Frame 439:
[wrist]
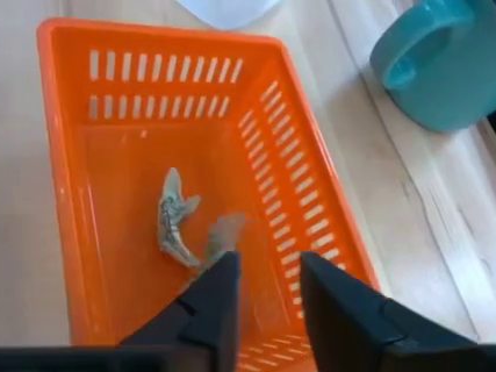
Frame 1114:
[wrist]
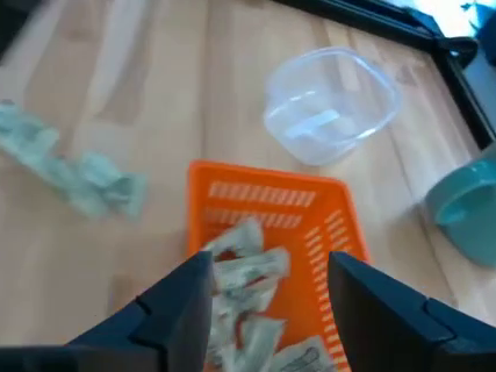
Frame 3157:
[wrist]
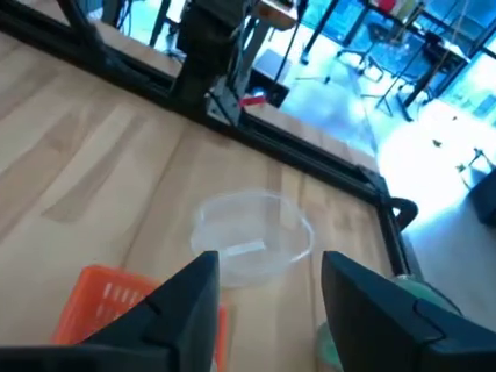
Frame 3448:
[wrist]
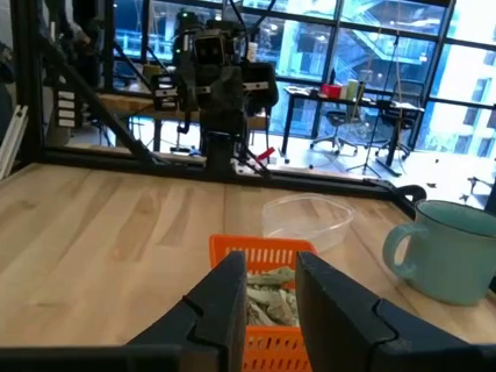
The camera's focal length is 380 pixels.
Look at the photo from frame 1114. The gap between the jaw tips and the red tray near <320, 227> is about 17.2 centimeters.
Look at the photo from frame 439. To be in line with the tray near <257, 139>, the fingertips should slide 0.3 centimeters left.
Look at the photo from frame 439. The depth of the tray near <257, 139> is 21.0 centimeters.
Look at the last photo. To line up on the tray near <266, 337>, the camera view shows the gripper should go down.
